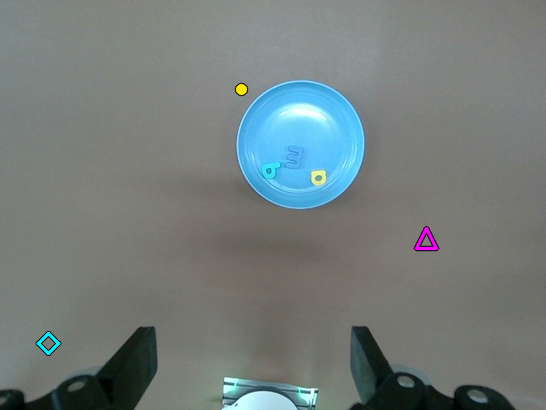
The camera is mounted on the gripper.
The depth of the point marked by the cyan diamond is 0.660 m.
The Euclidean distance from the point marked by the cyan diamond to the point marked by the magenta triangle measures 0.758 m.
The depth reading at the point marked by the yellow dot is 0.512 m.
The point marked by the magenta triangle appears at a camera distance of 0.576 m.
